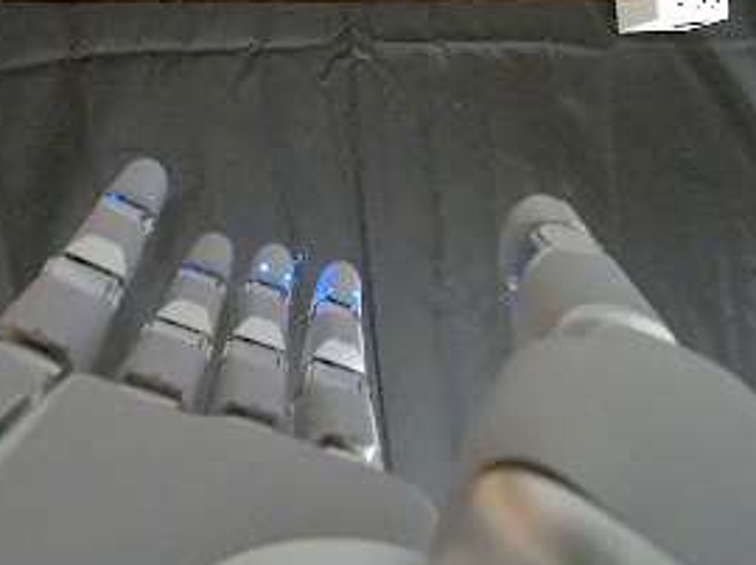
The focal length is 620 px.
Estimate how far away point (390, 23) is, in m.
0.756
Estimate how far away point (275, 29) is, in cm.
70.6
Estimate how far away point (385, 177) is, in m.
0.757
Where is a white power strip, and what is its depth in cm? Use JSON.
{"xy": [667, 6], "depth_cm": 84.7}
